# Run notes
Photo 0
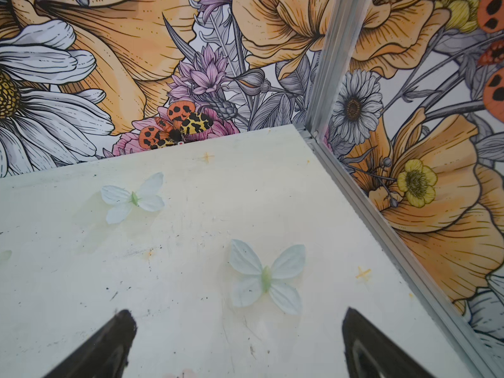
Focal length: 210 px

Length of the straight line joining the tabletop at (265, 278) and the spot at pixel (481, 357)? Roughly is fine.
10 inches

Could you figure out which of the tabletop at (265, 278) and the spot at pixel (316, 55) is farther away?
the spot at pixel (316, 55)

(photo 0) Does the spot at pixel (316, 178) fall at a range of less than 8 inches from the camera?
no

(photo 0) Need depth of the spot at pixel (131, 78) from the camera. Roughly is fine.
13 inches

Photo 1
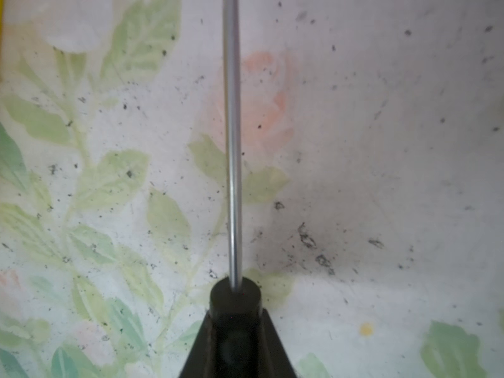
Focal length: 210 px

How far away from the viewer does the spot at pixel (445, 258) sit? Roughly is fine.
4 inches

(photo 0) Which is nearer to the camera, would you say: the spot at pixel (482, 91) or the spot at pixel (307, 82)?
the spot at pixel (482, 91)

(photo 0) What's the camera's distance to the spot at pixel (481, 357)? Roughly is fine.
10 inches

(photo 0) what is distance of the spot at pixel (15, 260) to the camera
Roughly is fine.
10 inches

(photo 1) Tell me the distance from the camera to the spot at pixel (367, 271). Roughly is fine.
4 inches

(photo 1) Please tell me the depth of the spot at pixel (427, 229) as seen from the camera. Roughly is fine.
4 inches

